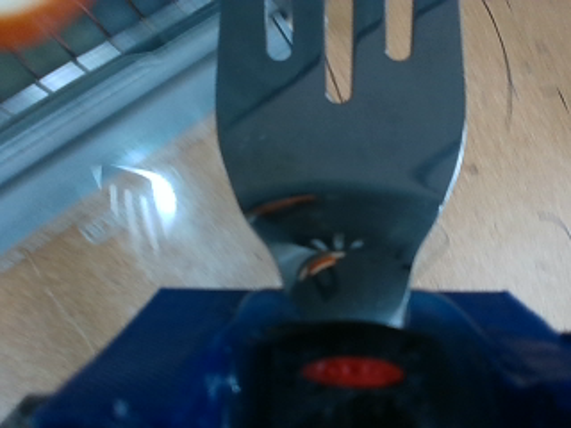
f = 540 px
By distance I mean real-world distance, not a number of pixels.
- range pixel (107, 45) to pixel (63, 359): 19 cm
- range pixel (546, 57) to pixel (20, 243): 45 cm
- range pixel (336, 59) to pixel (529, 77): 18 cm
